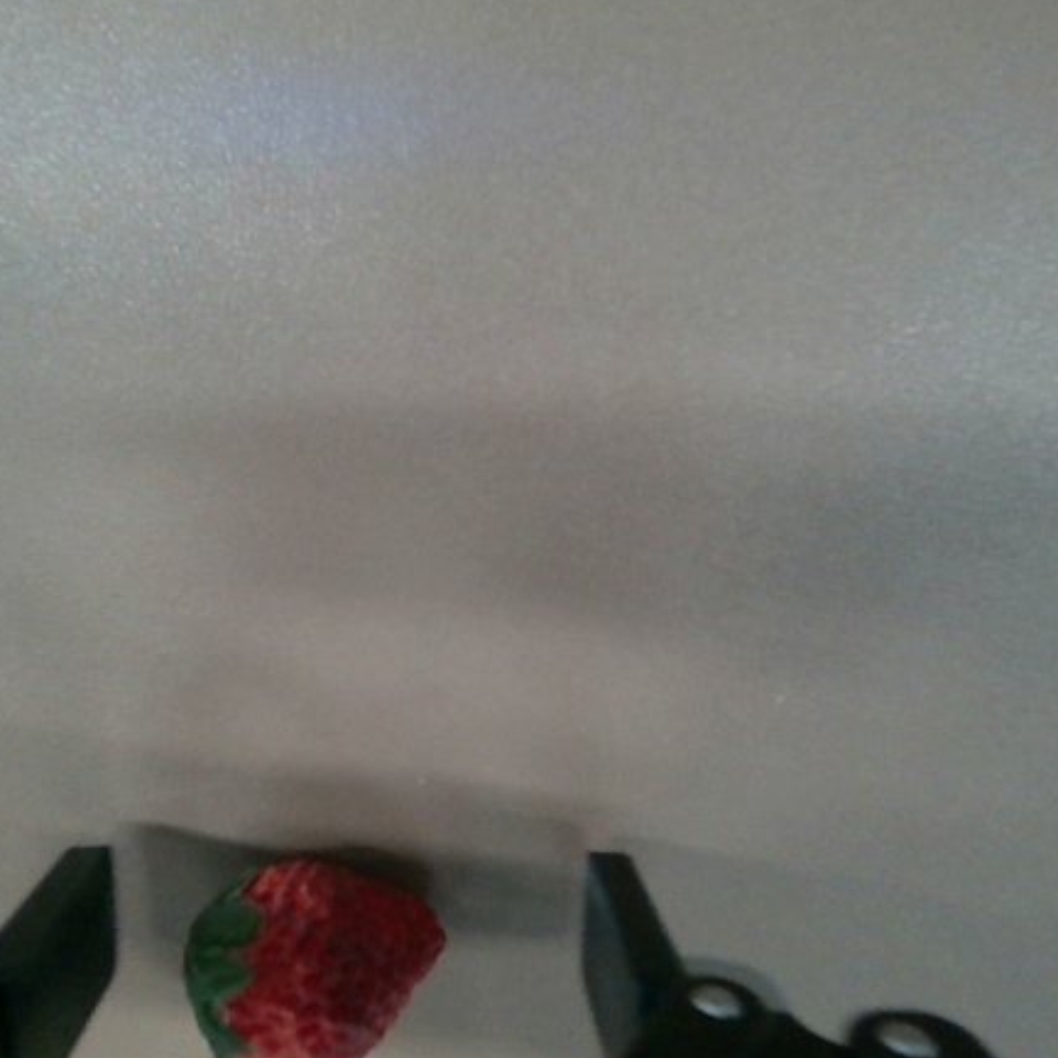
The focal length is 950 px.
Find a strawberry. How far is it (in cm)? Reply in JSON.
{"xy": [307, 958], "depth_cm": 13.6}
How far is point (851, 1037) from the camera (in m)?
0.102
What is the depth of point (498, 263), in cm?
13.5
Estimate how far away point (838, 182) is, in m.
0.130
